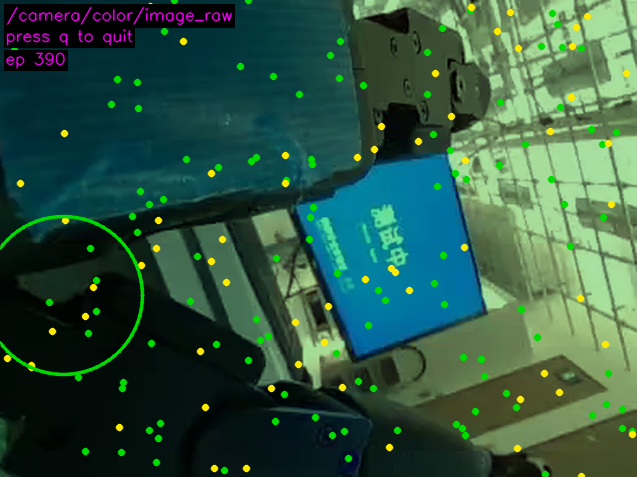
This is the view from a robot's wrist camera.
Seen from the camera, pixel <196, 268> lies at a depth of 1.09 m.
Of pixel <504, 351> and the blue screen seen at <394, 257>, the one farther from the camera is pixel <504, 351>.
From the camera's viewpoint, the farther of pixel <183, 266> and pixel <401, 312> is pixel <401, 312>.
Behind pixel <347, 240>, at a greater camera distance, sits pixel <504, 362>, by 2.35 m.
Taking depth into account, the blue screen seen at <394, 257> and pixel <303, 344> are 0.30 m apart.
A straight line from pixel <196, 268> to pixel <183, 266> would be 0.02 m long.
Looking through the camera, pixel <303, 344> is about 1.39 m away.
